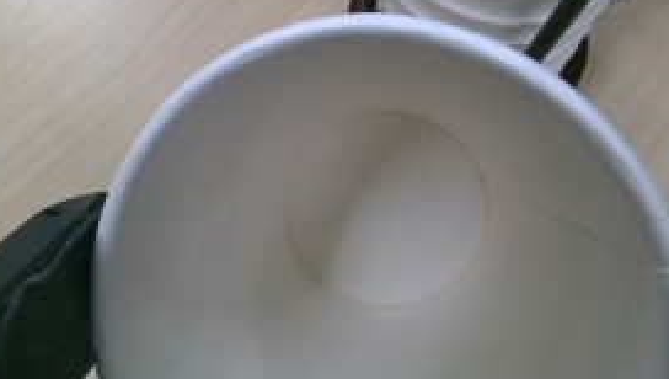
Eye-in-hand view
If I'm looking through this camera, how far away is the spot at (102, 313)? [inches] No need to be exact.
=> 3 inches
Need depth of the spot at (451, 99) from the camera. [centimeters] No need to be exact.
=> 8 centimeters
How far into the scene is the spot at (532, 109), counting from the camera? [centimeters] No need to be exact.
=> 7 centimeters
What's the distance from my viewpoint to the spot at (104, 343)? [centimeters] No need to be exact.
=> 8 centimeters
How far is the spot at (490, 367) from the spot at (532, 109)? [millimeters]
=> 48 millimeters
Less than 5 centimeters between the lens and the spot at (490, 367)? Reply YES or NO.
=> NO
